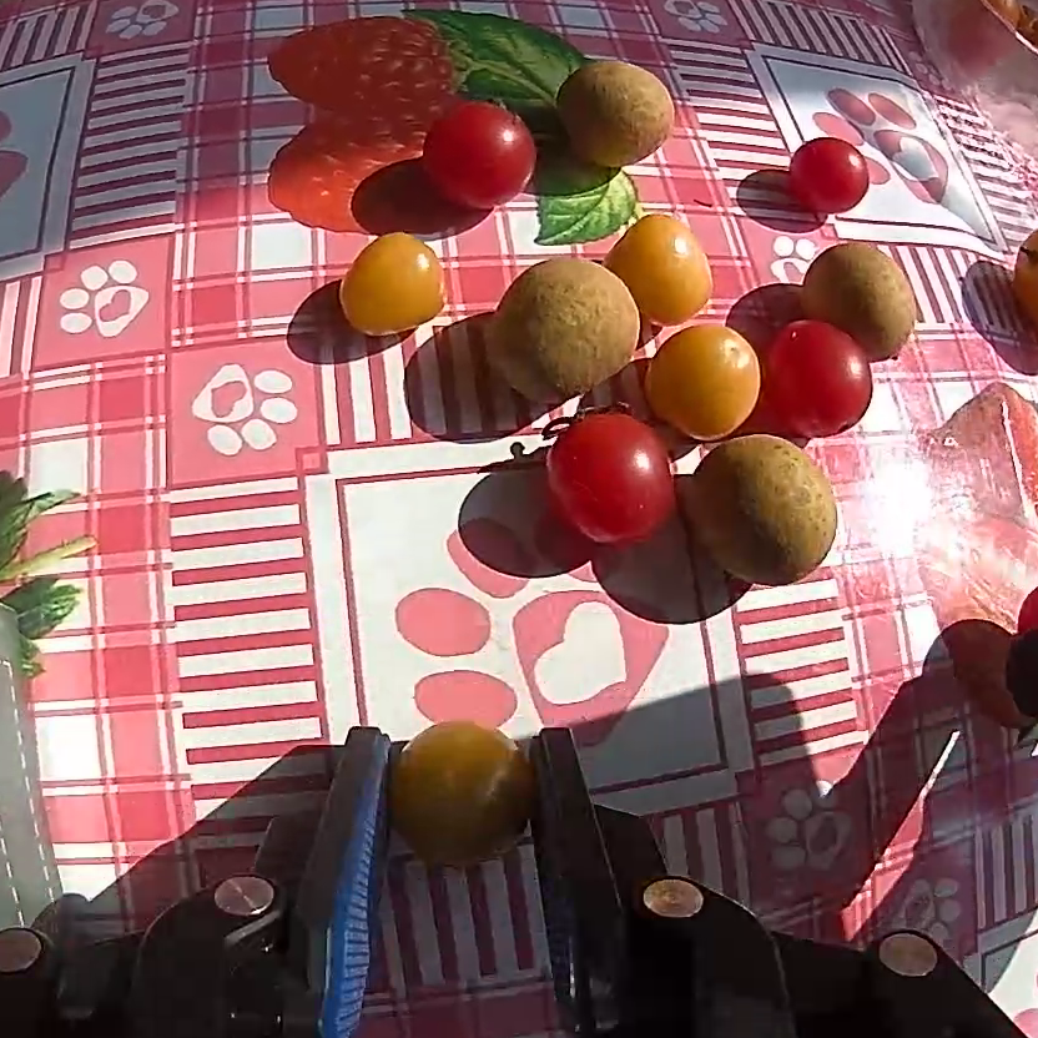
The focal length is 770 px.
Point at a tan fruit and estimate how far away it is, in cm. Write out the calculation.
Pixel: (562, 328)
Edge pixels: (513, 281), (609, 377)
Size in the image = √((609 - 513)² + (377 - 281)²) = 136 px
True size ≈ 2.4 cm
Depth = focal length · true size / size in the image = 770 · 2.4 / 136 = 13.6 cm
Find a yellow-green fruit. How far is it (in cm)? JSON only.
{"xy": [616, 109], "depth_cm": 14.2}
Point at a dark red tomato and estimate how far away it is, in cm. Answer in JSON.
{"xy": [478, 159], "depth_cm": 14.0}
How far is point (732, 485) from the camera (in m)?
0.126
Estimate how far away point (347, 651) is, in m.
0.133
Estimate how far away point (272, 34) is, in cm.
16.2
